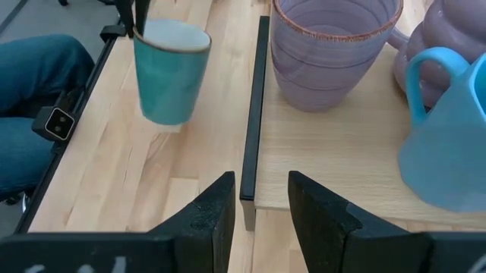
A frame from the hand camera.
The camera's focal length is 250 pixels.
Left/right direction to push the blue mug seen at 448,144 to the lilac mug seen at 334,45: left.
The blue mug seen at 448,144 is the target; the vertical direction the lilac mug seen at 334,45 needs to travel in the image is down.
